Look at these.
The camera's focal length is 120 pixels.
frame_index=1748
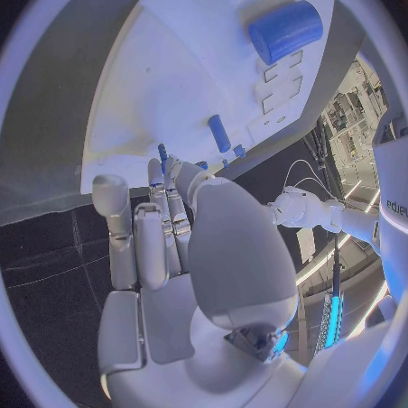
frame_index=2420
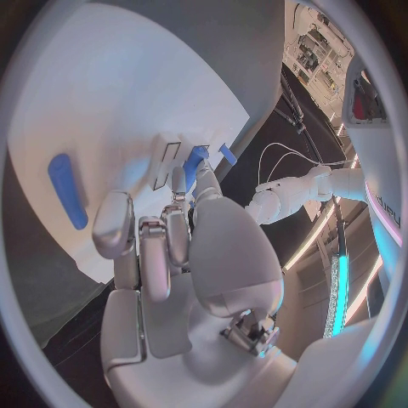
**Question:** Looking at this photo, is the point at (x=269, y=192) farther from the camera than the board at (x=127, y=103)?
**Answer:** yes

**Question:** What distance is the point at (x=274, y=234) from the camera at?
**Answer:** 96.2 cm

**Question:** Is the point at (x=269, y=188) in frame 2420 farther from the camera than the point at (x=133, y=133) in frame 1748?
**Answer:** yes

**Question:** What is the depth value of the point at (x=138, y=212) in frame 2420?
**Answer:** 14.9 cm

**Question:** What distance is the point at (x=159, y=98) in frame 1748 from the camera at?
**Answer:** 9.0 cm

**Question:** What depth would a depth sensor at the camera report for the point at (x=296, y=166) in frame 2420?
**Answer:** 56.3 cm

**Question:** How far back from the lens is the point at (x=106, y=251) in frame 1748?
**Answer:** 55.9 cm

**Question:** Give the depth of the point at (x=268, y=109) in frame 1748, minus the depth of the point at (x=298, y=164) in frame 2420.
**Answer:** -41.1 cm

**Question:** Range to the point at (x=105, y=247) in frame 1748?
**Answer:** 55.8 cm

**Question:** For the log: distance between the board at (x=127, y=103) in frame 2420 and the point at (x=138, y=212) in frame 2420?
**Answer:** 12.2 cm

